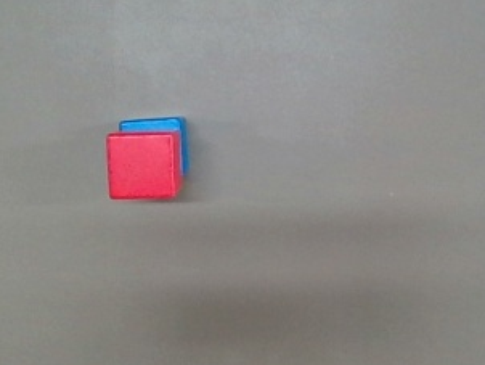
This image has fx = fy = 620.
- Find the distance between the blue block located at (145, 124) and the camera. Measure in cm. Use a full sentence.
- From the lens, the blue block located at (145, 124) is about 50.5 centimetres away.
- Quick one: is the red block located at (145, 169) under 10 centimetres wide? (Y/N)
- Y
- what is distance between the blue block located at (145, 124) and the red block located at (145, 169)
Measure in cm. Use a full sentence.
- The segment joining the blue block located at (145, 124) and the red block located at (145, 169) has a length of 5.9 centimetres.
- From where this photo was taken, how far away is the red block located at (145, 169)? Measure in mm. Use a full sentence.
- Measured from the camera, the red block located at (145, 169) is 460 millimetres away.
